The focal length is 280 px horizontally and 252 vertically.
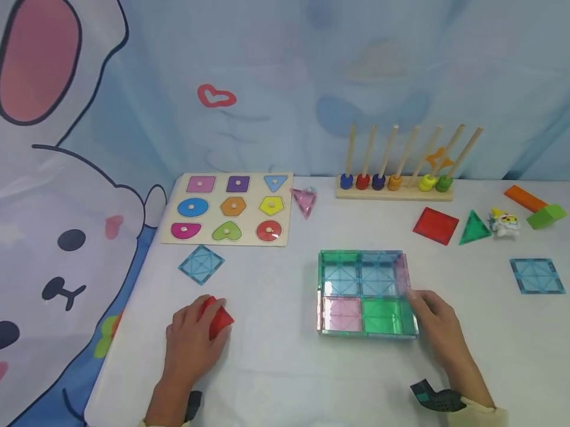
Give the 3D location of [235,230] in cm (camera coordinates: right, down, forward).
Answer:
(-11.4, 4.3, 66.8)

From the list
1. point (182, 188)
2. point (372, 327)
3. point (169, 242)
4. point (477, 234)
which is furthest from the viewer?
point (182, 188)

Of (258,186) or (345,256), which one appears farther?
(258,186)

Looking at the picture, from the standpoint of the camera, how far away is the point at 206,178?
760 millimetres

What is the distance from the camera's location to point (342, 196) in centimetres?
67.1

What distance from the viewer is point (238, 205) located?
703 millimetres

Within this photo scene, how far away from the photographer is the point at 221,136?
0.64 metres

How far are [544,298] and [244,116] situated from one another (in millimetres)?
686

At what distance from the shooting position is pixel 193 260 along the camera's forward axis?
64.8 centimetres

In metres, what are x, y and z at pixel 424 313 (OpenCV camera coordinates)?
(0.217, 0.173, 0.430)

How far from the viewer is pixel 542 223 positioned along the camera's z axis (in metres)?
0.53

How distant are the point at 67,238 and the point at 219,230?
28.0 centimetres

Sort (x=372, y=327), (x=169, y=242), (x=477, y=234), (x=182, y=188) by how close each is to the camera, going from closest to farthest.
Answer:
(x=372, y=327) < (x=477, y=234) < (x=169, y=242) < (x=182, y=188)

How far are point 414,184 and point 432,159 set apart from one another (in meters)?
0.08

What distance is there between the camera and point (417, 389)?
1.282ft

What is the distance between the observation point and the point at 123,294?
0.60 meters

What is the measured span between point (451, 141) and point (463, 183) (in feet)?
0.53

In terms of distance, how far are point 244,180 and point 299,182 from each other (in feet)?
0.47

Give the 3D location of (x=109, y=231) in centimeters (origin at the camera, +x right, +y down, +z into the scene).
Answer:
(-32.2, 3.8, 54.1)

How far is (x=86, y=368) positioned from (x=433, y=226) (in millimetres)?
733

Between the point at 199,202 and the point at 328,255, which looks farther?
the point at 199,202

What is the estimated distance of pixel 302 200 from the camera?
0.68 metres

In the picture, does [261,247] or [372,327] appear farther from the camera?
[261,247]
